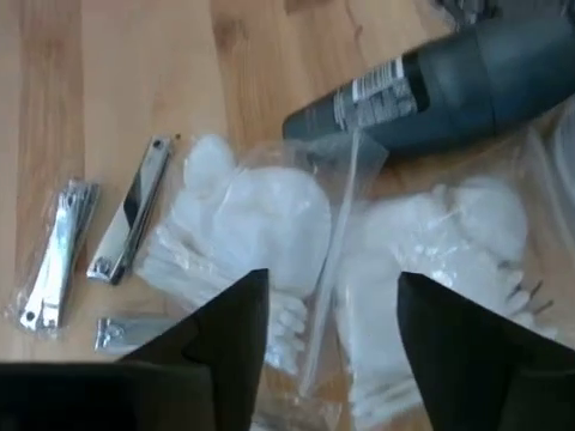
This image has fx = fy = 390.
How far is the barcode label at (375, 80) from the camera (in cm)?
15.1
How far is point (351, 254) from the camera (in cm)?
15.0
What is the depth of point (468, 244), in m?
0.143
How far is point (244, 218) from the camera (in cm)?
14.3
